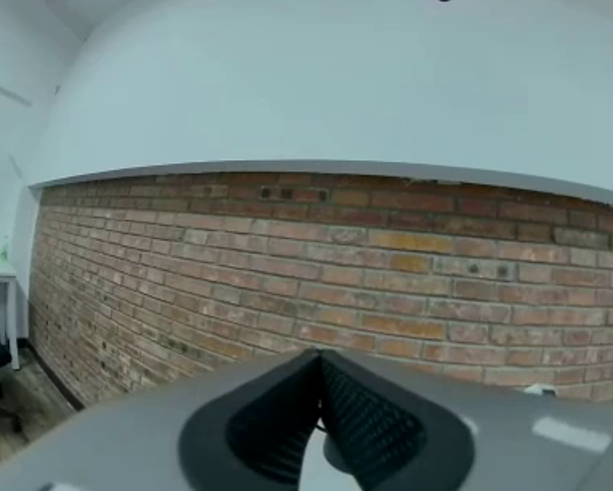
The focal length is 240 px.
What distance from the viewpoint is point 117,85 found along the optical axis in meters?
0.94

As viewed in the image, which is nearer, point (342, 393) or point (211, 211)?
point (342, 393)

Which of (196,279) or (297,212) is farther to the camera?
(196,279)

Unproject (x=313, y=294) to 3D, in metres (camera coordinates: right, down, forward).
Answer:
(0.020, 0.139, 0.679)

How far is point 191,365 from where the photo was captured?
77.4 centimetres

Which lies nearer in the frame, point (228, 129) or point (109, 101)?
point (228, 129)

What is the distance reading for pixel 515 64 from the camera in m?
0.43

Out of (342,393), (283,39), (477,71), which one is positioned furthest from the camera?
(283,39)

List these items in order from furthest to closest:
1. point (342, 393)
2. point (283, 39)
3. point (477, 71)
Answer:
1. point (283, 39)
2. point (477, 71)
3. point (342, 393)

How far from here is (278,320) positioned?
700 mm

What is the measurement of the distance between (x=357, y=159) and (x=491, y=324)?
0.56 m

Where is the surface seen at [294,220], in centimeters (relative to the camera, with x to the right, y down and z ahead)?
(-3.6, -7.4, 72.0)

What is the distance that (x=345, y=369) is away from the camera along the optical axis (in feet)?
0.29

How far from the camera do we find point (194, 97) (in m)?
0.73

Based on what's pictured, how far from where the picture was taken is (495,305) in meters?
0.53

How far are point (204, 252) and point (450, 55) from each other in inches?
38.19

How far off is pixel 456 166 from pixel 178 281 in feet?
3.04

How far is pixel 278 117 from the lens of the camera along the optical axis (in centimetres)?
61.5

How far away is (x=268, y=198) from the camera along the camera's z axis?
29.69 inches

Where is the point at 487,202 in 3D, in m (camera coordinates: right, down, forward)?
(0.493, -0.114, 0.559)

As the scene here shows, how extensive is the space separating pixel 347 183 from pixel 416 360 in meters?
0.53

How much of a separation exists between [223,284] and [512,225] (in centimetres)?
87.9

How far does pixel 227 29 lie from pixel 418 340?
1.28 meters
